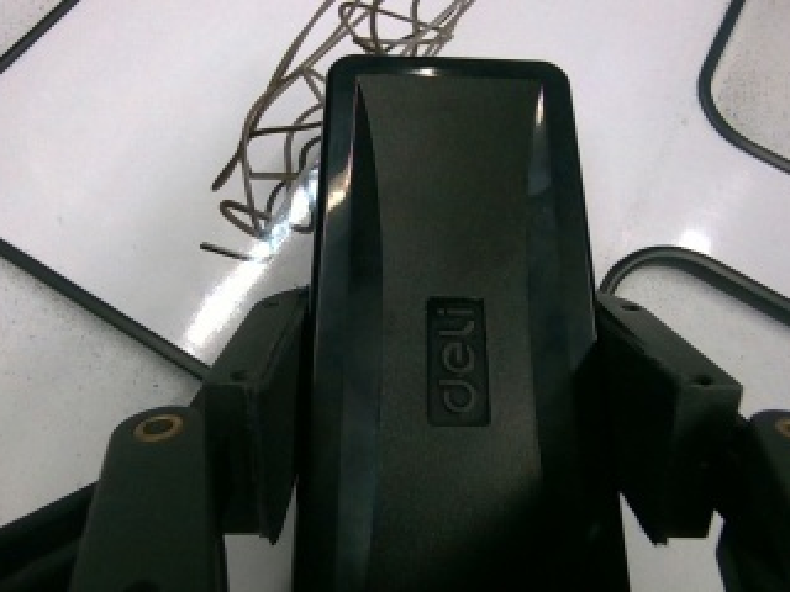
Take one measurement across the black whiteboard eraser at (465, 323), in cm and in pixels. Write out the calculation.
Real size ≈ 4.3 cm
Endpoints: (312, 323), (593, 323)
Size in pixels = 593 - 312 = 281 px
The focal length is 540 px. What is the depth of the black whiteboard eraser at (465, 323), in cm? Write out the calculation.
Distance = focal length * real size / size in pixels = 540 * 4.3 / 281 = 8.3 cm
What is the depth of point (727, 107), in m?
0.15
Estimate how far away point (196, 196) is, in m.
0.13
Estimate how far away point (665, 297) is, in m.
0.13
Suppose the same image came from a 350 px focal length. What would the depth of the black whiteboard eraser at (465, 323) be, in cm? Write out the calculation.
Distance = focal length * real size / size in pixels = 350 * 4.3 / 281 = 5.4 cm
